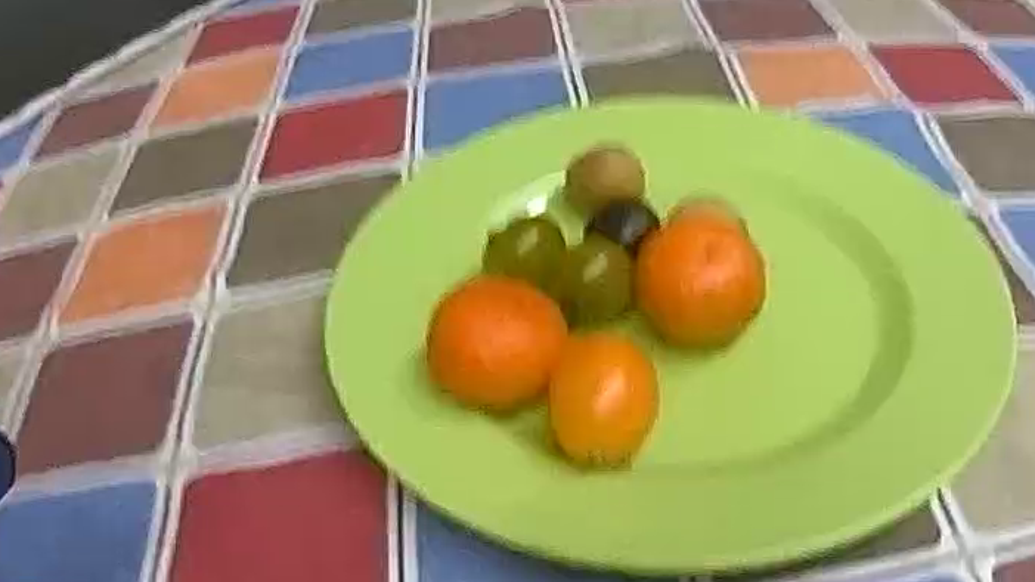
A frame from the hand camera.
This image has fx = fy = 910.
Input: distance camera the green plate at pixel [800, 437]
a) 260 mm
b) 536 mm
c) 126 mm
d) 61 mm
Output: a)
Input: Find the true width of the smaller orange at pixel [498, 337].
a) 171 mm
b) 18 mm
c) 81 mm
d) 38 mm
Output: d)
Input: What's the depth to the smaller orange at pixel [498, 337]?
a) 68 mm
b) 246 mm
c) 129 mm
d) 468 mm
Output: b)
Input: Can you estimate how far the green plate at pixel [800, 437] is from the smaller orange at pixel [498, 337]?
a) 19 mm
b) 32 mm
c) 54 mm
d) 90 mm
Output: d)
